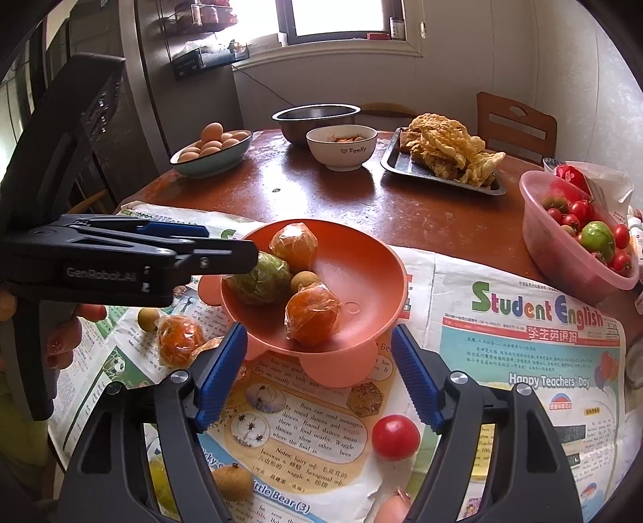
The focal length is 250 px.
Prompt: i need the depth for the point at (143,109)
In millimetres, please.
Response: 534mm

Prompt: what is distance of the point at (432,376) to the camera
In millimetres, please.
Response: 74mm

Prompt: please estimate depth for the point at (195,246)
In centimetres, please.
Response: 10.9cm

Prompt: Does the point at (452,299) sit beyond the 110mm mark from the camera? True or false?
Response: true

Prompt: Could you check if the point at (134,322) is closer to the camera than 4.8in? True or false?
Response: false

